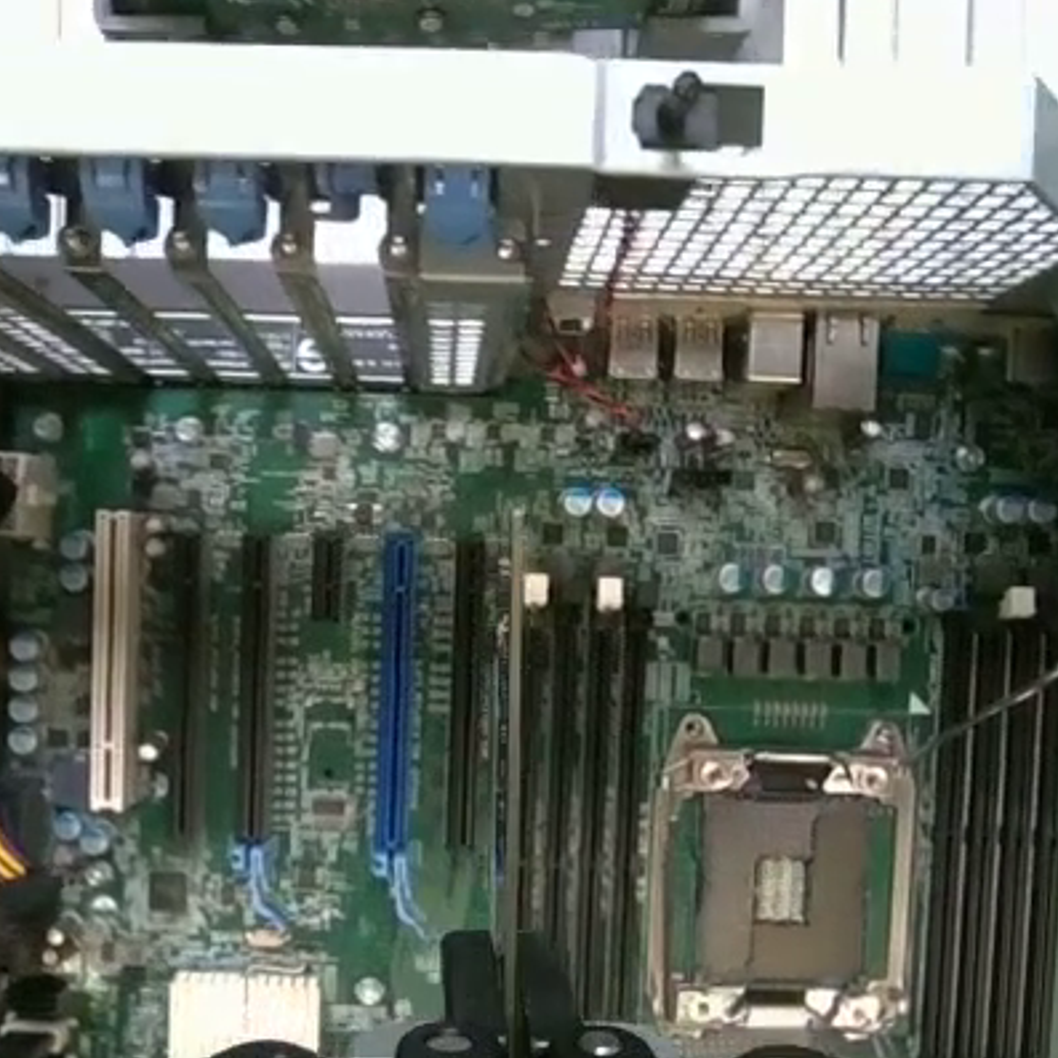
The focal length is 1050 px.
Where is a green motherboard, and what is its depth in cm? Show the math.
Pixel: (752, 566)
Edge pixels: (9, 745), (1023, 682)
Size in pixels = sqrt((1023 - 9)^2 + (745 - 682)^2) = 1016 px
Physical size ≈ 29.7 cm
Depth = focal length * physical size / size in pixels = 1050 * 29.7 / 1016 = 30.7 cm
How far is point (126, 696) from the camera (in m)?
0.301
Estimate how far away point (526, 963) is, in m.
0.137
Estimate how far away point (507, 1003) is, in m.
0.130
